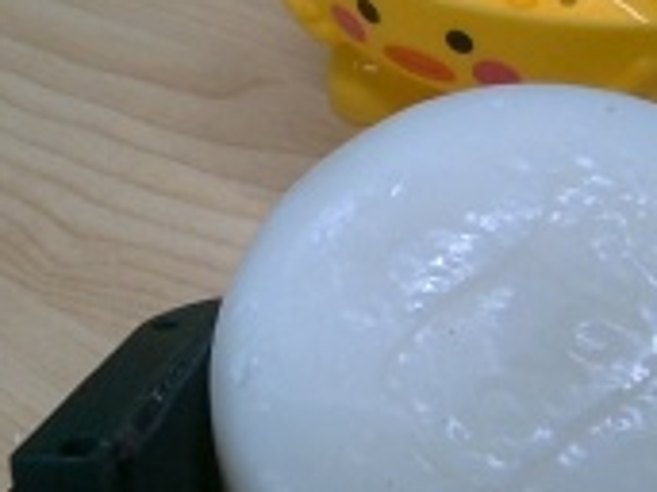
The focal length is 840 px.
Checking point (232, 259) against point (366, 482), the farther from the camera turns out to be point (232, 259).
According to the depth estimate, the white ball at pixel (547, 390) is 0.071 m from the camera.
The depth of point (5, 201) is 0.228 m.
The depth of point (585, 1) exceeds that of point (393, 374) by 0.137 m.
